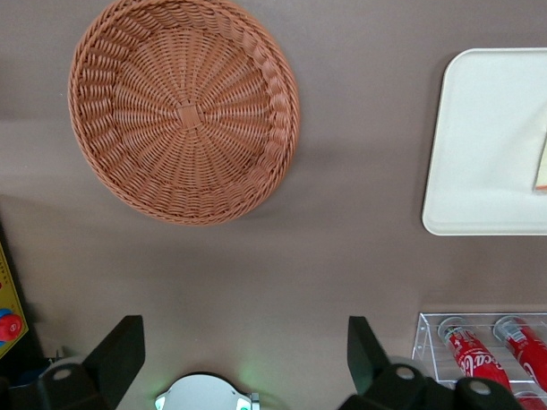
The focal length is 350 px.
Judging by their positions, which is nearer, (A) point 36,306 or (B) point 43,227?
(B) point 43,227

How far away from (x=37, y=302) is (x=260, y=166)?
1.563 ft

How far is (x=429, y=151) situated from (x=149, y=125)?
39.8cm

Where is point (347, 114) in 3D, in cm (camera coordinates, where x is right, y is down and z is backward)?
(10.3, -12.6, -48.3)

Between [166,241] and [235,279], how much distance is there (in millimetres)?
130

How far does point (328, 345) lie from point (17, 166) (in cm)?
58.9

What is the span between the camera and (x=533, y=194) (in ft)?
1.695

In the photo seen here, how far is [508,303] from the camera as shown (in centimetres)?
58.7

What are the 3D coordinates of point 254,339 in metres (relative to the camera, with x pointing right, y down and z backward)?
(-0.034, 0.246, -0.629)

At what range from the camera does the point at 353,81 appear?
0.468m

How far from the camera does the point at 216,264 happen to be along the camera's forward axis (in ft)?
1.884

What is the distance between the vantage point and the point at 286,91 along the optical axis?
42.0 centimetres

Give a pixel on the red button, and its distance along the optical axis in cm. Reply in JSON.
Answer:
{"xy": [2, 327], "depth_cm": 54.1}

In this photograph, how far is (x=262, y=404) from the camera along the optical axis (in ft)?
2.253

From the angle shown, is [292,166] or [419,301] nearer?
[292,166]

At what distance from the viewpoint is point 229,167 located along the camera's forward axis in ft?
1.645

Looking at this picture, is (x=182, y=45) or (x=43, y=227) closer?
(x=182, y=45)

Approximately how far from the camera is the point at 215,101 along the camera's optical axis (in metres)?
0.469
